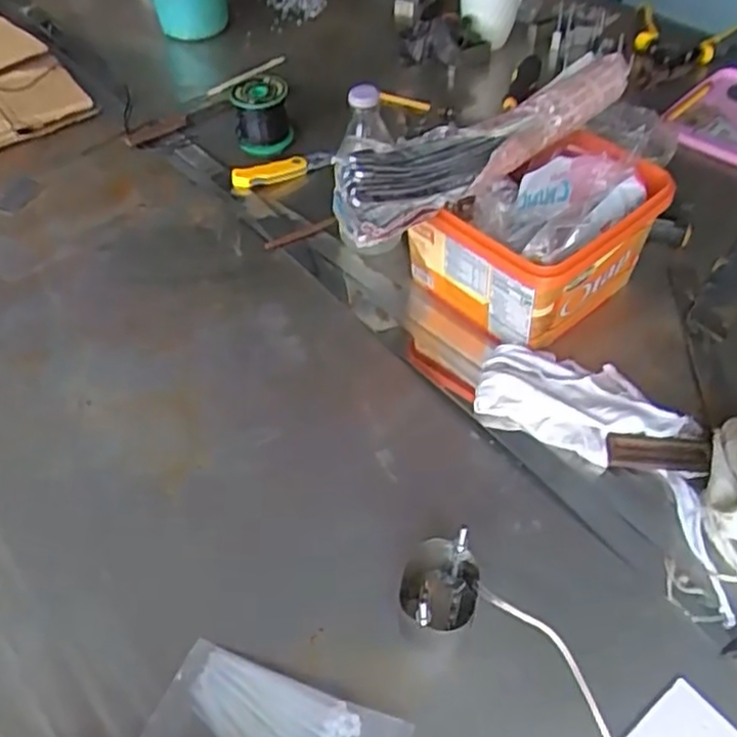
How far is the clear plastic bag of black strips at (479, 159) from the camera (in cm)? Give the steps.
Edges: (333, 201), (624, 92)
Real span parallel to the image plane: about 27.1 cm
Span in the image = sqrt((624 - 333)^2 + (201 - 92)^2) = 311 px
Focal length: about 710 px
Distance from the camera = focal length * real span / span in the image = 710 * 27.1 / 311 = 61.9 cm
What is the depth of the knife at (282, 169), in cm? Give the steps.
Edges: (230, 181), (335, 160)
Real span parallel to the image plane: about 12.6 cm
Span in the image = sqrt((335 - 230)^2 + (181 - 160)^2) = 107 px
Distance from the camera = focal length * real span / span in the image = 710 * 12.6 / 107 = 83.6 cm
